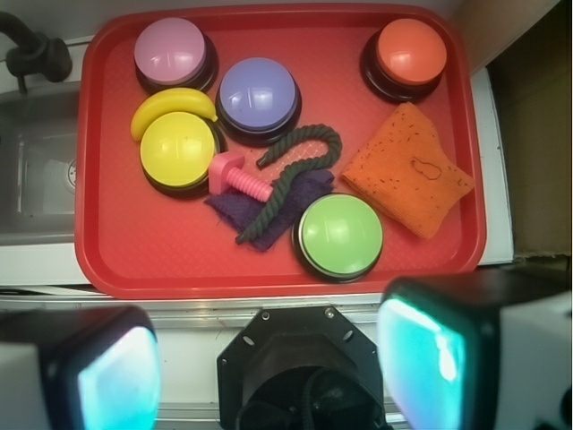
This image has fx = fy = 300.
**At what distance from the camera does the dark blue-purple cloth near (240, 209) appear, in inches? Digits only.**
11.6

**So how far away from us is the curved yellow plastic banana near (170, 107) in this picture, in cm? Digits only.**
28.5

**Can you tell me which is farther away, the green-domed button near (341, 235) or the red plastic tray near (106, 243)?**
red plastic tray

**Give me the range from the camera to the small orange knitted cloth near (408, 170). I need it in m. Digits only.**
0.281

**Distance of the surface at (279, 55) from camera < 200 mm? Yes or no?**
No

